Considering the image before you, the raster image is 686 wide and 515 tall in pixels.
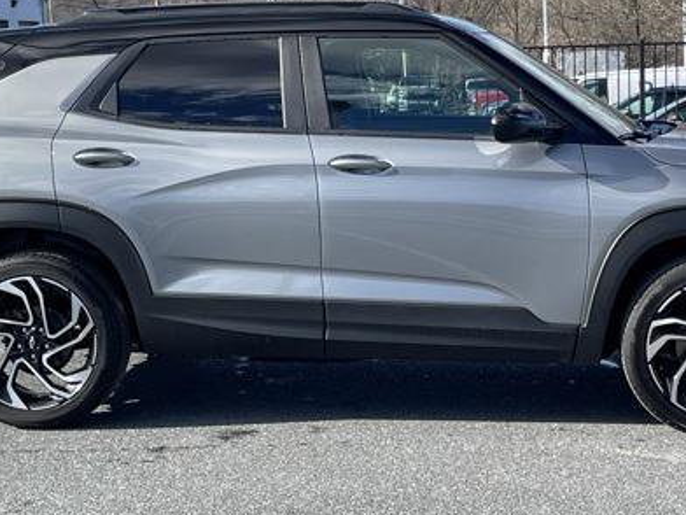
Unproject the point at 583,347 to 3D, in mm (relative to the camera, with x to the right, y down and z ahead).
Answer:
(983, 368, 4714)

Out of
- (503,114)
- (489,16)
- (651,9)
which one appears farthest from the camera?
(489,16)

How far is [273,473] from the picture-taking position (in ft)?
15.0

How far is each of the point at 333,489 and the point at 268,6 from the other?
2.10m

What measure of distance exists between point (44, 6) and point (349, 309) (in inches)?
1760

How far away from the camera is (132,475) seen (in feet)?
15.2

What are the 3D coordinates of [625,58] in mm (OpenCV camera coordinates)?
(4792, -3367, 19373)

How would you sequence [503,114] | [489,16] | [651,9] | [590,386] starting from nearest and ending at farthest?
[503,114] < [590,386] < [651,9] < [489,16]

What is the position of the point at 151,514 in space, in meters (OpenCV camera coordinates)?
(-0.69, 0.92, 4.23)

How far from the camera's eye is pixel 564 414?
520cm

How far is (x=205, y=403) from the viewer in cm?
558

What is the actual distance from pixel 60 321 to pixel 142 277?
1.45 ft

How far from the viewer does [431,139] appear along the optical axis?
4724mm

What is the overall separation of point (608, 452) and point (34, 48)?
298 cm

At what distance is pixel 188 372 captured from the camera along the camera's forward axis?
616 centimetres

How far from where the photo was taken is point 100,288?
16.4 feet

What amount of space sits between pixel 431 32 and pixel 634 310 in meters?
1.42

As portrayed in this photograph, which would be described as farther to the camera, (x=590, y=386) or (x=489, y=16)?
(x=489, y=16)

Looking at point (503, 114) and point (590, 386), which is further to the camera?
point (590, 386)

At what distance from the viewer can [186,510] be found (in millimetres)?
4245

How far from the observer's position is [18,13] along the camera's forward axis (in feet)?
143

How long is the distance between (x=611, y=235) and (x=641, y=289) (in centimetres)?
28
